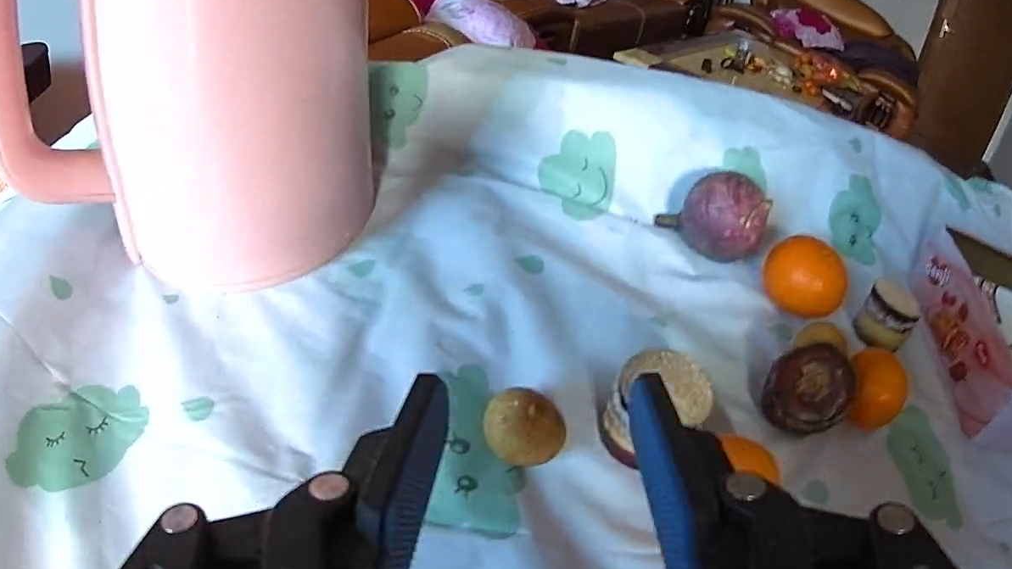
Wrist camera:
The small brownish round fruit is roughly 1 inch across.
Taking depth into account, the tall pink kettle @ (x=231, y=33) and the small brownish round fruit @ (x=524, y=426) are 7 inches apart.
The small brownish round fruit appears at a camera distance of 6 inches.
